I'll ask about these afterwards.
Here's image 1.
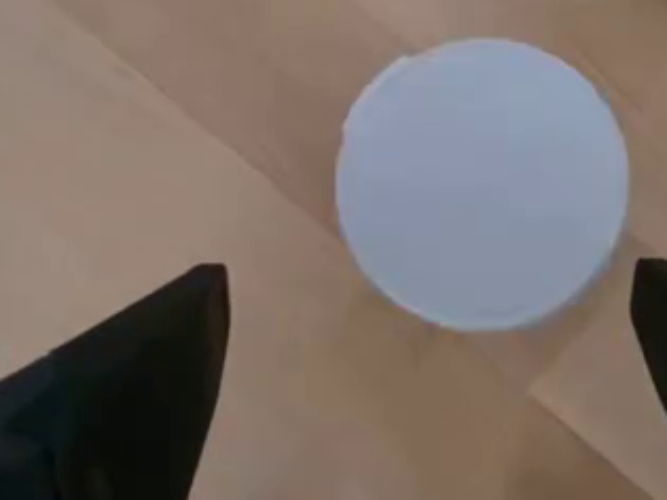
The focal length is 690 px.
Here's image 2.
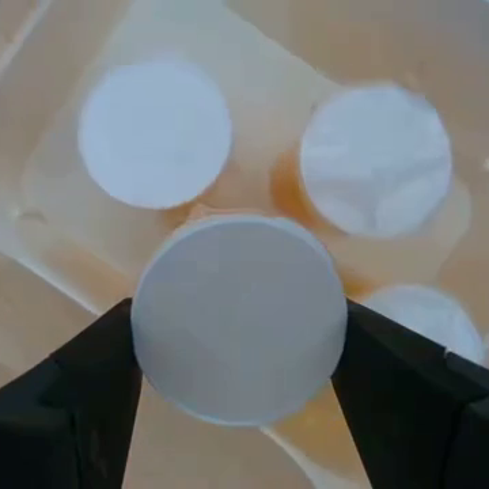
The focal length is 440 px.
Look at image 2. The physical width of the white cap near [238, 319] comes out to 1.8in.
